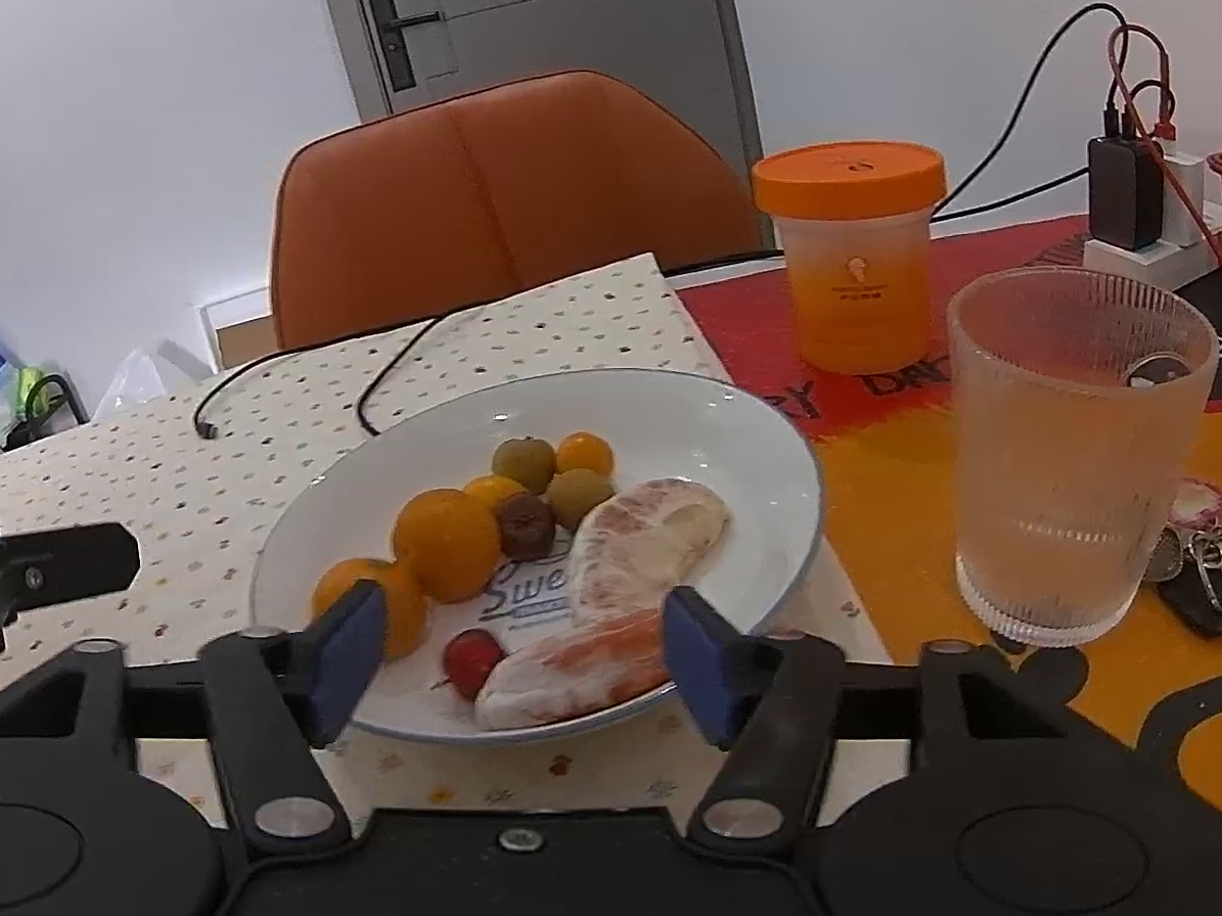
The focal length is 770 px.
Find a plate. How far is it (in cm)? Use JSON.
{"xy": [672, 425], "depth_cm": 31.8}
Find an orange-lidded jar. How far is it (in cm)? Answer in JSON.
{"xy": [848, 209], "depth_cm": 32.5}
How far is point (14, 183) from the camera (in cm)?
159.5
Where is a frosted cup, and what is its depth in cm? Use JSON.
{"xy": [1087, 420], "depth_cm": 15.1}
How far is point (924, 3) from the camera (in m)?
0.83
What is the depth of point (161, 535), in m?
0.39
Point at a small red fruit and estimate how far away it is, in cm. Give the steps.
Pixel: (473, 656)
Opposite edges: (452, 684), (488, 632)
Apparent size = sqrt((488 - 452)^2 + (684 - 632)^2) = 63 px
Real size: about 2.0 cm
Distance from the camera = focal length * real size / apparent size = 770 * 2.0 / 63 = 24.4 cm
